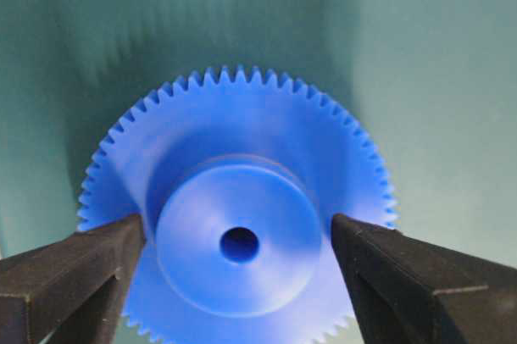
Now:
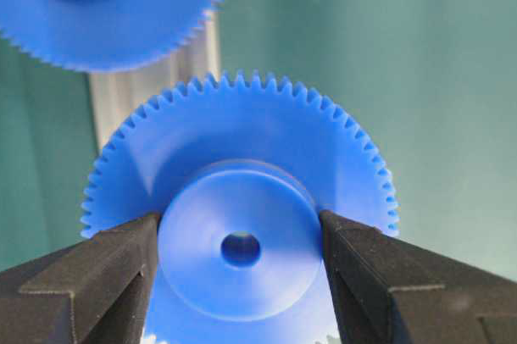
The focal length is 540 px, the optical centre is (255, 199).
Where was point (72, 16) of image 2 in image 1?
out of view
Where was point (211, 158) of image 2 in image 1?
moved
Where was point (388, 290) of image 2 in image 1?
on the gripper
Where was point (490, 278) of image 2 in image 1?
on the gripper
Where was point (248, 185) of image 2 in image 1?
moved
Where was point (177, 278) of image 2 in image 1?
moved
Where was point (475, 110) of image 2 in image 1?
[387, 73]
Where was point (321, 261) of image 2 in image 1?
moved
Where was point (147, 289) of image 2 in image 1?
moved
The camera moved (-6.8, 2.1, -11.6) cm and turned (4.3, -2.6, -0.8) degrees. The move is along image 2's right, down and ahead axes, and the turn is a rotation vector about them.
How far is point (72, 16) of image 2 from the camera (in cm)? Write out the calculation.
In image 1: out of view, so can't triangulate
Estimated depth ≈ 23.7 cm
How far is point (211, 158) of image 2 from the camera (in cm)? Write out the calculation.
In image 1: it moved, so can't triangulate
Estimated depth ≈ 16.8 cm
